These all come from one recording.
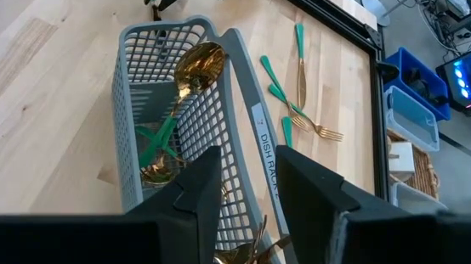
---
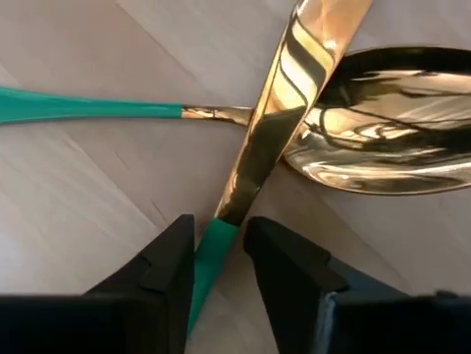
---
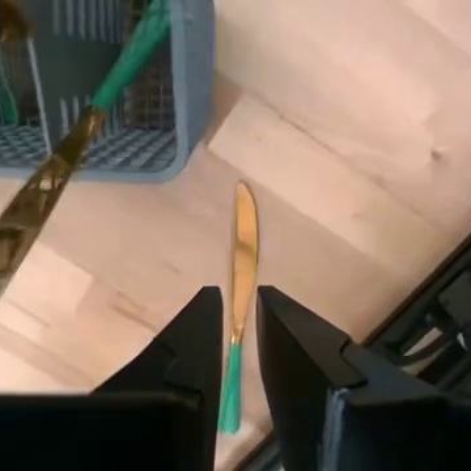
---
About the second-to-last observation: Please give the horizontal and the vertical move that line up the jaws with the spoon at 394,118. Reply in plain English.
Go 4.5 cm to the right and 3.9 cm up.

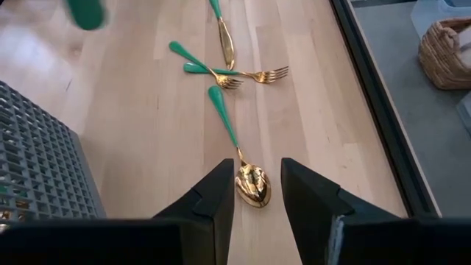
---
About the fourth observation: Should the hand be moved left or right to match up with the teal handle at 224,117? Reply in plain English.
Left, that's it.

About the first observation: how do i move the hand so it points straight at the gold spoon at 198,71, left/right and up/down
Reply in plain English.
Translate 3.3 cm to the left and 0.4 cm up.

